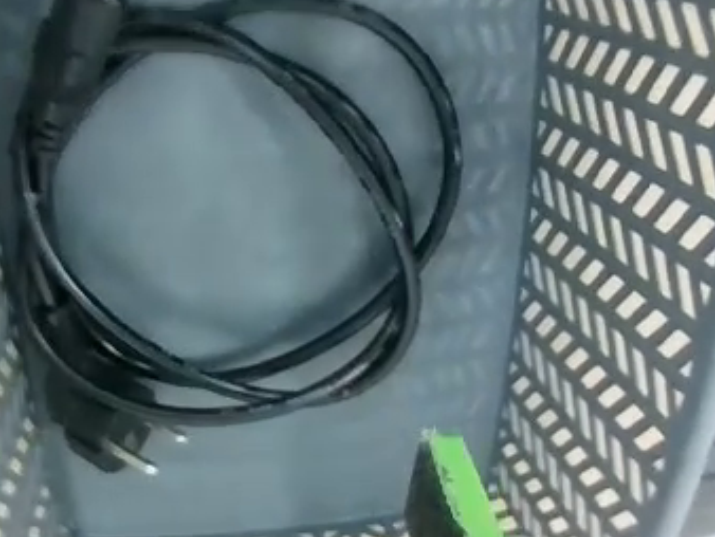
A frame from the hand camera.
Q1. Which one is closer up, point <692, 220> or point <176, 464>? Tell me briefly.
A1. Point <692, 220> is nearer.

Q2. Which one is closer up, point <339, 339> or point <701, 392>? Tell me briefly.
A2. Point <701, 392> is nearer.

Q3. depth from camera for point <555, 485>
In millimetres, please. Tell me briefly.
A3. Estimated at 292 mm.

Q4. Could you estimate how far point <402, 394> is from the camera, in millimetres? Tell me briefly.
A4. Roughly 325 mm.

Q5. Point <462, 210>: more than 690 mm from the lens or not?
A5. No.

Q6. Could you tell me how far apart point <701, 392> and point <176, 464> really are, in millimetres? Tell me briefly.
A6. I get 214 mm.

